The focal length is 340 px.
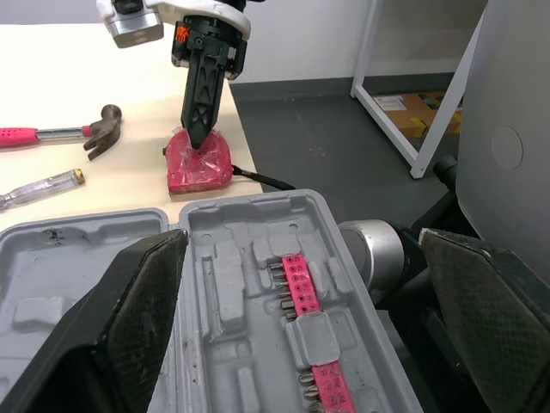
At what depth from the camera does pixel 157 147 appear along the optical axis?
350 millimetres

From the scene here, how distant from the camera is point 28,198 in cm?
29.1

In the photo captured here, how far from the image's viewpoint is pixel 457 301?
0.274 ft

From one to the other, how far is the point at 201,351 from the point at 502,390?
164mm

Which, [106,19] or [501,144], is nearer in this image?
[501,144]

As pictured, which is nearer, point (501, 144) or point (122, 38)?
point (501, 144)

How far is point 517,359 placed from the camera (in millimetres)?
64

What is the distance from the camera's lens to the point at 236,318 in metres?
0.22

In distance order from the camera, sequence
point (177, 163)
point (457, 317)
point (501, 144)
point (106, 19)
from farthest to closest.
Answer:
point (177, 163)
point (106, 19)
point (501, 144)
point (457, 317)

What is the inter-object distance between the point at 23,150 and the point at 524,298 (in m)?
0.41

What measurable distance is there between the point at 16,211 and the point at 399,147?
151.7 centimetres

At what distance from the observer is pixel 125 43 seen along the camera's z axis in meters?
0.26

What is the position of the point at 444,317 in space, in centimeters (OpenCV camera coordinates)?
(4.5, 2.9, 9.0)

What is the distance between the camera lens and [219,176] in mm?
308

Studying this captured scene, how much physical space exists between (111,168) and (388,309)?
0.30 metres

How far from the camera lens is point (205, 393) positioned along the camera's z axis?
0.603 feet

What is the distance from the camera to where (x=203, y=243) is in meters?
0.26

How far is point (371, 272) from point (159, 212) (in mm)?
203

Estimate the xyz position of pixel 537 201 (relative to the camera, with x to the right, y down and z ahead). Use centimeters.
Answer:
(11.8, -0.3, 15.2)

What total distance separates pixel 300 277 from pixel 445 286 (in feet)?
0.51

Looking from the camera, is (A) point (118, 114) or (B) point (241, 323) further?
(A) point (118, 114)

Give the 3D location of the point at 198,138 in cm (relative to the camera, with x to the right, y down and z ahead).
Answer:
(-6.7, -6.0, 28.9)

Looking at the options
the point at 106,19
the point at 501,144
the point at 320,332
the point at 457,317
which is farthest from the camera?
the point at 106,19
